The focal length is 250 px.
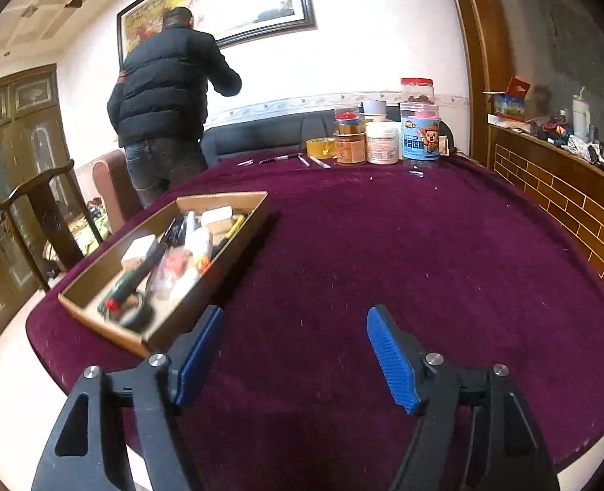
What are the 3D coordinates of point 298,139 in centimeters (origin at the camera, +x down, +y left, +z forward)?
(-70.4, 1.9, 155.1)

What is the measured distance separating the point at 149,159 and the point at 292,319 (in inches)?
39.11

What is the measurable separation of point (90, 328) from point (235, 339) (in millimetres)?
185

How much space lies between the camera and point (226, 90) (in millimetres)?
996

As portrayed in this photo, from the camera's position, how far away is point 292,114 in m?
1.583

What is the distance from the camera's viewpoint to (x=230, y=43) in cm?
138.9

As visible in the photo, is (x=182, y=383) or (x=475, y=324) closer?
(x=182, y=383)

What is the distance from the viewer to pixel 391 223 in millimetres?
339

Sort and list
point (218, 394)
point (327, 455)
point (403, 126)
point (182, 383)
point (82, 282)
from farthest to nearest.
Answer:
point (403, 126) > point (82, 282) > point (218, 394) > point (327, 455) > point (182, 383)

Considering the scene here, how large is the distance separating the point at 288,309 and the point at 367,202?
0.841 ft

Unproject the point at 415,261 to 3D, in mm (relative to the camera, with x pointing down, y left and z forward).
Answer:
(18, -128, 261)

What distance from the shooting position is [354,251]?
29.2cm

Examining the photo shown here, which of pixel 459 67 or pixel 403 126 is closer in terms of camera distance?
pixel 403 126

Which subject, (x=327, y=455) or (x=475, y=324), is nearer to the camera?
(x=327, y=455)

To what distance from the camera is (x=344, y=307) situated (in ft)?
0.719

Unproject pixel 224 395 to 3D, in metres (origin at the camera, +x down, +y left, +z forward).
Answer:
(0.109, 0.055, 0.152)

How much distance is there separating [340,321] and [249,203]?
266mm

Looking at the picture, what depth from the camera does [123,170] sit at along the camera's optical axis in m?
1.147

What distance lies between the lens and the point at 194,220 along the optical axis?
1.307 feet

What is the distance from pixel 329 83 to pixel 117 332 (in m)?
1.880

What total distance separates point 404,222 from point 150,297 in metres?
0.350

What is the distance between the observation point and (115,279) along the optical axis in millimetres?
288

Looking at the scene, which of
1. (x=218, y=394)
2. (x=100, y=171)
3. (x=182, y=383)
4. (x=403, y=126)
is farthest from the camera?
(x=100, y=171)
